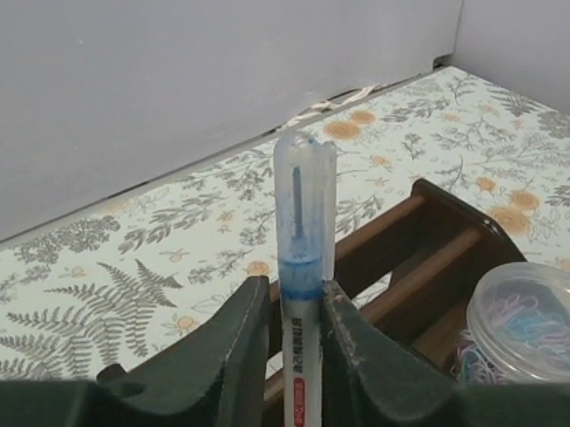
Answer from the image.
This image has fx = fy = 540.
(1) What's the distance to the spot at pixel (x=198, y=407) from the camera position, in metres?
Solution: Around 0.062 metres.
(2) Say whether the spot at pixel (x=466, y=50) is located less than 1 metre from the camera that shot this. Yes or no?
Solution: Yes.
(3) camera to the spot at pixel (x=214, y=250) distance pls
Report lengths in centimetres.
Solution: Around 43.5 centimetres.
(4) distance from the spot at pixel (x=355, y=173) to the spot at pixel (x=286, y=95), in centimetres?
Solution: Around 14.7 centimetres.
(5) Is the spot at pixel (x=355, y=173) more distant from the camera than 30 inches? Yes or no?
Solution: No.
